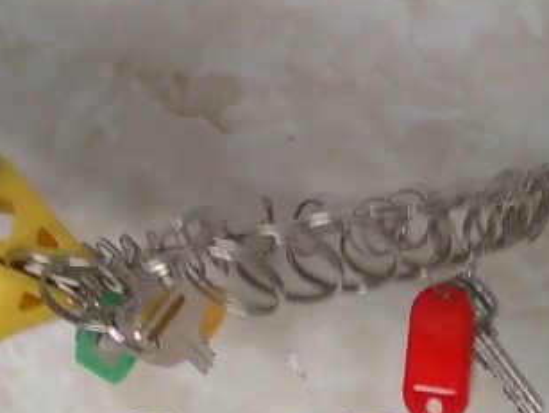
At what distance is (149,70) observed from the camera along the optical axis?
1.115 feet

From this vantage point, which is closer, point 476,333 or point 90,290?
point 90,290

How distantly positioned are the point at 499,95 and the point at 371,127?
5.2 centimetres

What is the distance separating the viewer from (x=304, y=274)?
0.913 ft

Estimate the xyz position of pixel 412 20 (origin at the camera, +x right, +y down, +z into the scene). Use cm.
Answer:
(5.9, -8.0, 30.2)

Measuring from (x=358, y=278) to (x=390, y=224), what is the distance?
2.4 centimetres

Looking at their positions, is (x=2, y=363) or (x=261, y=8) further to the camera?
(x=261, y=8)

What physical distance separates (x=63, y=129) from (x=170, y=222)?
0.084m

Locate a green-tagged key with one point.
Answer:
(104, 358)

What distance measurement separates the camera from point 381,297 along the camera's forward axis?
0.266 meters

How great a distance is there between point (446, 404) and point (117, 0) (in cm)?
25.6

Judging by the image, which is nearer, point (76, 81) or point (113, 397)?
point (113, 397)

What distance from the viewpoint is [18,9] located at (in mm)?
386

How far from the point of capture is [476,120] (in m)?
0.277

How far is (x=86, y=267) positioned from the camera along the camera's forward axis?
0.174m

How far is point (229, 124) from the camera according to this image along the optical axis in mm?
314

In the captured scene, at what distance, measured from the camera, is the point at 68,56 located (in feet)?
1.184

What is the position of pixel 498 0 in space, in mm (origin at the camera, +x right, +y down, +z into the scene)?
(93, -86, 292)

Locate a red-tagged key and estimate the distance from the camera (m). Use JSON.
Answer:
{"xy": [439, 358], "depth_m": 0.238}
